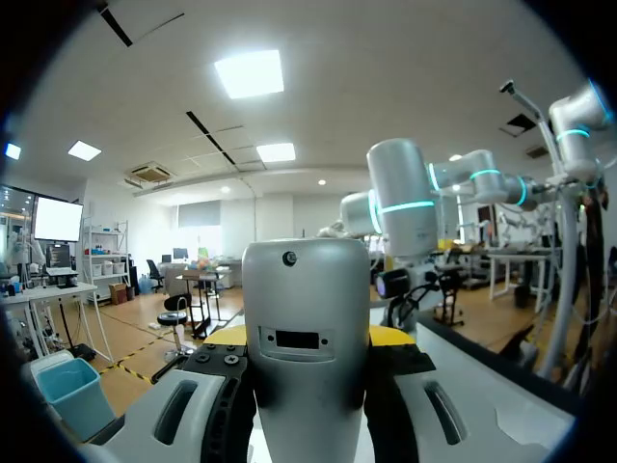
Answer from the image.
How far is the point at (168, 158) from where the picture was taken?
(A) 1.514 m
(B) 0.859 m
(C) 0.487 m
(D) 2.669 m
(D) 2.669 m
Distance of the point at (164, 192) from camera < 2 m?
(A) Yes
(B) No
(B) No
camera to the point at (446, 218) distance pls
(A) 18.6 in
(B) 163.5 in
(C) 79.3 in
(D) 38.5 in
(B) 163.5 in
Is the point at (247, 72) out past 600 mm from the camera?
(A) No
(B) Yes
(B) Yes
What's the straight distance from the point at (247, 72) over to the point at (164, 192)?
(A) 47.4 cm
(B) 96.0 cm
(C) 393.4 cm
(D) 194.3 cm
(C) 393.4 cm
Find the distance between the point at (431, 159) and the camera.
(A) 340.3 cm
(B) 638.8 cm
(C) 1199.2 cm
(A) 340.3 cm
